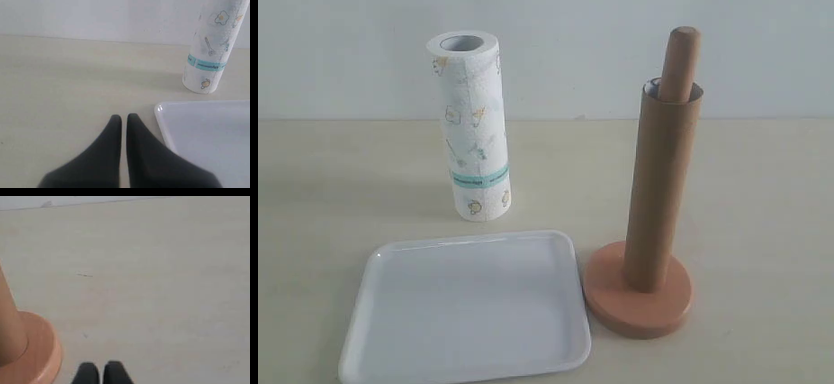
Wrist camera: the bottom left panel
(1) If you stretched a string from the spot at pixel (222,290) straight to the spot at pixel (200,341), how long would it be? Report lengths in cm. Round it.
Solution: It comes to 9 cm.
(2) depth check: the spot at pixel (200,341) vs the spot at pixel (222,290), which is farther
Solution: The more distant is the spot at pixel (222,290).
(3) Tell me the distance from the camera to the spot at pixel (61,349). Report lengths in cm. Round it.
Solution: Roughly 37 cm.
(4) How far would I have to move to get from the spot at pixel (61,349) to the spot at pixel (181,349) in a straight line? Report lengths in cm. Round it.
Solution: About 12 cm, straight-line.
